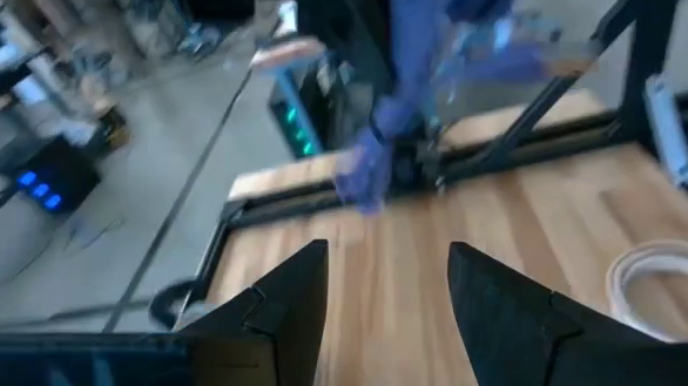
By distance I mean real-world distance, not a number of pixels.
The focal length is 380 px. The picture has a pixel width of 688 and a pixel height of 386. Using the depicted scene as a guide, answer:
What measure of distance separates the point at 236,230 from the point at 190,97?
4107 mm

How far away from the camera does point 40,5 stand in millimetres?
4370

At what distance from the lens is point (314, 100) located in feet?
6.677

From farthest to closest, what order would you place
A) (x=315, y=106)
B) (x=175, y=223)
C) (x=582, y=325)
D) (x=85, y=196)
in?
(x=85, y=196) > (x=175, y=223) > (x=315, y=106) > (x=582, y=325)

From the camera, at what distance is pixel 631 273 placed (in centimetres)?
42.5

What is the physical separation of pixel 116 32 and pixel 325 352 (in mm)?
5980

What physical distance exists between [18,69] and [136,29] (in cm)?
214.4

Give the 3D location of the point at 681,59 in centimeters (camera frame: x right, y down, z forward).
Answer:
(189.3, -75.1, 205.9)

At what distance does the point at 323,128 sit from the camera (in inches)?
81.56

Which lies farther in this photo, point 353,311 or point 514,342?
point 353,311

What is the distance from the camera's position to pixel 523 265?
495mm

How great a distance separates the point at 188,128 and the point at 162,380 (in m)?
4.054

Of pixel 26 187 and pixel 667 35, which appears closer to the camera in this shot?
pixel 667 35

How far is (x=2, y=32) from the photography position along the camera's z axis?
3.401m

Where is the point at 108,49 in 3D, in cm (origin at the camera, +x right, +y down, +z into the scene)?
(-305.8, -186.3, 504.2)

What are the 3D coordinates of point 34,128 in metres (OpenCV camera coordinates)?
(-2.690, -0.561, 3.383)

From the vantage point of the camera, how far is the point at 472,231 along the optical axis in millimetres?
566

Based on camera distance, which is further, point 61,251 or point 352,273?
point 61,251

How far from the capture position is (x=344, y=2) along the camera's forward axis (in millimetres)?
186

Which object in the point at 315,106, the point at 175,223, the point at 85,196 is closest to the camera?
the point at 315,106

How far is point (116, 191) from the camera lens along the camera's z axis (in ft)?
10.379

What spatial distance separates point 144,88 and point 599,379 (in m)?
5.954

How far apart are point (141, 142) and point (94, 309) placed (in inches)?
83.99
